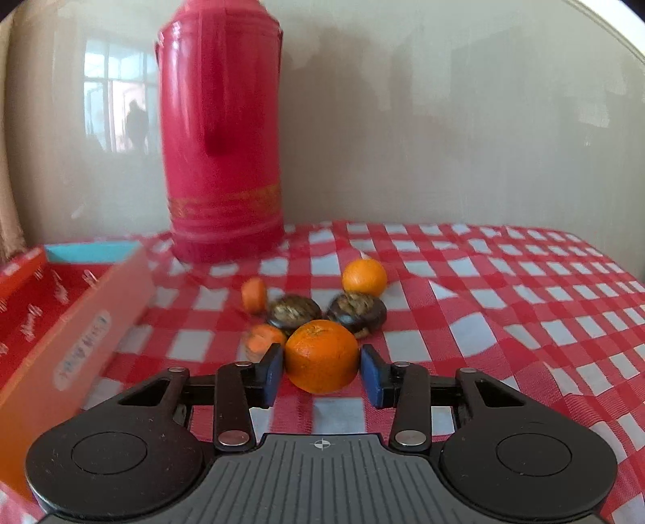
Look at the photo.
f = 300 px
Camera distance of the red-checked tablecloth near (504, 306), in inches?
10.0 inches
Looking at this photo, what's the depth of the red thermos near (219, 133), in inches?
10.3 inches
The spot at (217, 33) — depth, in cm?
20.2 centimeters
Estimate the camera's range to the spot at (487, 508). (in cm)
3.6 centimeters
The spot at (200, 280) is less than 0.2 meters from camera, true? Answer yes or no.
no
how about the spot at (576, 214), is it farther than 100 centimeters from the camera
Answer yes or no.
no
